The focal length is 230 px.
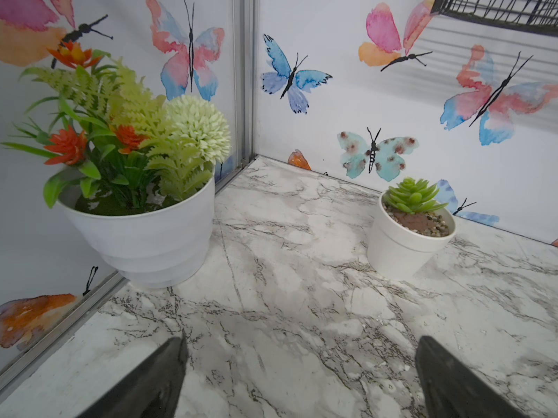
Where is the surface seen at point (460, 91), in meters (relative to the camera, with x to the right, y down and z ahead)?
(0.296, -0.179, 0.362)

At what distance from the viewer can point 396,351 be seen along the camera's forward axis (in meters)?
0.23

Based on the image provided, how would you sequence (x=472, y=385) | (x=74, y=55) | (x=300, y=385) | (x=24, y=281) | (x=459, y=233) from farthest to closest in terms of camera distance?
1. (x=459, y=233)
2. (x=24, y=281)
3. (x=300, y=385)
4. (x=74, y=55)
5. (x=472, y=385)

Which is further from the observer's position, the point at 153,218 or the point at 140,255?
the point at 140,255

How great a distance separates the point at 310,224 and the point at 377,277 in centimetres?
12.0

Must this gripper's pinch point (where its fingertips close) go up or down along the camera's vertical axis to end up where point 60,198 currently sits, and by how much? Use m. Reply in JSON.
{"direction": "up", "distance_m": 0.059}

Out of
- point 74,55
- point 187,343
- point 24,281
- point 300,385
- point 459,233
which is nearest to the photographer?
point 74,55

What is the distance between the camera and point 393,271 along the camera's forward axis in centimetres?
28.7

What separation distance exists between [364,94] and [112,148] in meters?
0.40

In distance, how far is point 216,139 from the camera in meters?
0.22

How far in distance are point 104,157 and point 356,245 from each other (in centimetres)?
30.3

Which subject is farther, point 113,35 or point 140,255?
point 113,35

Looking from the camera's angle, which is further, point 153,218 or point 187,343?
point 187,343

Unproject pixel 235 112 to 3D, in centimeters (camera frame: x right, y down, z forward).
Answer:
(-8.6, -18.5, 49.2)

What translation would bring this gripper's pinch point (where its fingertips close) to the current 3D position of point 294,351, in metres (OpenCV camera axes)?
(0.008, 0.080, 0.134)

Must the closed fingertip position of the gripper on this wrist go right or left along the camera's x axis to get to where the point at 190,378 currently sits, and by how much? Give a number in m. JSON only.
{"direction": "left", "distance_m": 0.083}

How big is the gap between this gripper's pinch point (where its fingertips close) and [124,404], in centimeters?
5.7

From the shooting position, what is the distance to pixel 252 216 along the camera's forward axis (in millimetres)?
366

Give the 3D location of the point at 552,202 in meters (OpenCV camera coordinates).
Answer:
(0.488, -0.011, 0.380)

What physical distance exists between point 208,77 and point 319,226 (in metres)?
0.29

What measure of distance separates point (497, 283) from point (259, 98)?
1.666ft

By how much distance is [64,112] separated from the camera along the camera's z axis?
0.18 meters

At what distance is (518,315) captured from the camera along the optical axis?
274 millimetres

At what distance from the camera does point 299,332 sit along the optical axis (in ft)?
0.79

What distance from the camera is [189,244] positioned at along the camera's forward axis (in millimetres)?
238

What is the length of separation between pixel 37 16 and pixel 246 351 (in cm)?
32.7

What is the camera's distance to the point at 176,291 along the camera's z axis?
0.872 ft
